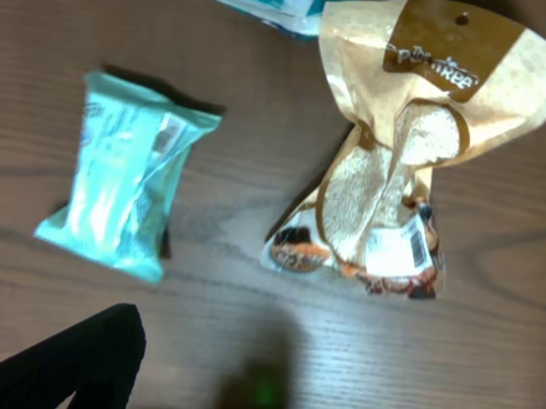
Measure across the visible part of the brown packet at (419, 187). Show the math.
Physical size ~ 19.1 cm
Edges: (392, 294), (466, 4)
Apparent size = sqrt((466 - 392)**2 + (294 - 4)**2) = 299 px
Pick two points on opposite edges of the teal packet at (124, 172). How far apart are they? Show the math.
Physical size ~ 12.3 cm
Edges: (92, 260), (154, 92)
Apparent size = sqrt((154 - 92)**2 + (260 - 92)**2) = 179 px
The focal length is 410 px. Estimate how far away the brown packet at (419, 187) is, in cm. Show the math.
Depth = focal length * physical size / apparent size = 410 * 19.1 / 299 = 26.2 cm
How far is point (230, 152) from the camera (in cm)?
29.1
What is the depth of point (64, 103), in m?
0.277
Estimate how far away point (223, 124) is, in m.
0.287
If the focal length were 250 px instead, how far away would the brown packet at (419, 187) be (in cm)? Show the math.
Depth = focal length * physical size / apparent size = 250 * 19.1 / 299 = 16.0 cm
